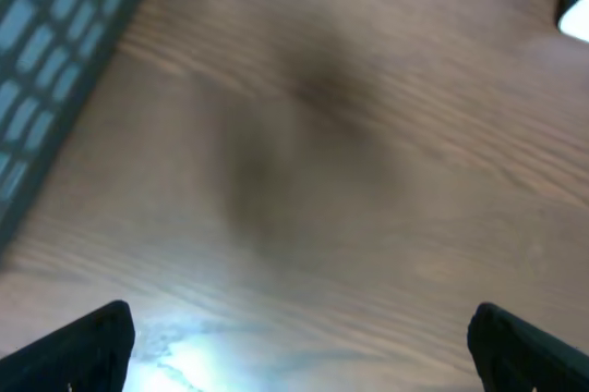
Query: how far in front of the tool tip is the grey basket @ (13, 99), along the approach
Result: 128 millimeters
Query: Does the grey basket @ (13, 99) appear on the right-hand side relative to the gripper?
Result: no
